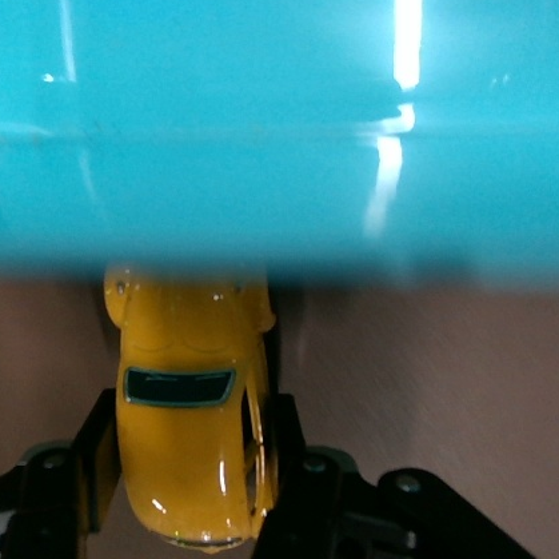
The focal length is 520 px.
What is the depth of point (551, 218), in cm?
13.9
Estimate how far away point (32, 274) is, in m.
0.17
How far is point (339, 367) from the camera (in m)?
0.17
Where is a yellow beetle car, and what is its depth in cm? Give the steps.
Location: (184, 434)
Edges: (116, 413), (261, 410)
Size in pixels = sqrt((261 - 116)**2 + (413 - 410)**2) = 145 px
Real size ~ 3.7 cm
Depth = focal length * real size / size in pixels = 520 * 3.7 / 145 = 13.3 cm
